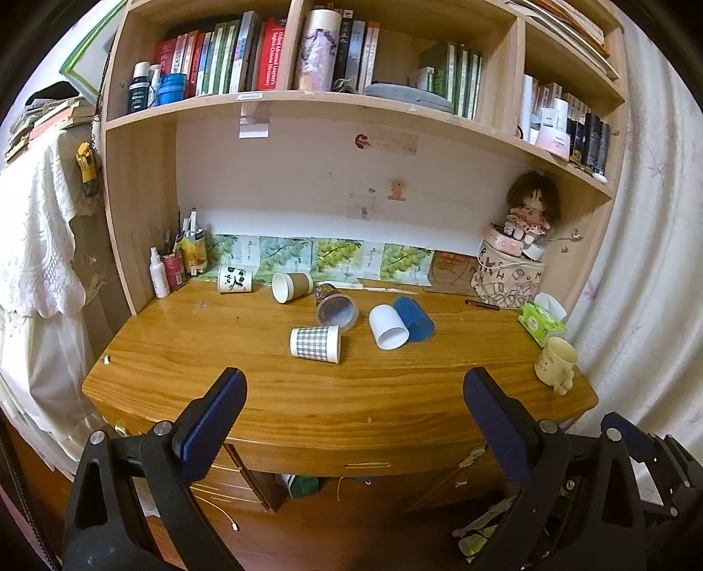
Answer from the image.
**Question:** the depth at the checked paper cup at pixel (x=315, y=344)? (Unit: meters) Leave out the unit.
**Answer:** 0.457

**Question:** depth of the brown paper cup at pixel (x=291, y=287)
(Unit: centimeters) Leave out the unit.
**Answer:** 60.9

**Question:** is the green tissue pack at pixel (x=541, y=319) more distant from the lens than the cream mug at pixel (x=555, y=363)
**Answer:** Yes.

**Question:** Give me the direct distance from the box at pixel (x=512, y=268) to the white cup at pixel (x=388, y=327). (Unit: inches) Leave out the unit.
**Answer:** 17.2

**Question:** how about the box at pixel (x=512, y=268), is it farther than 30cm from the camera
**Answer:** Yes.

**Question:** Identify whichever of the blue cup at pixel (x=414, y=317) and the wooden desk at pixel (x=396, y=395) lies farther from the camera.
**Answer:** blue cup

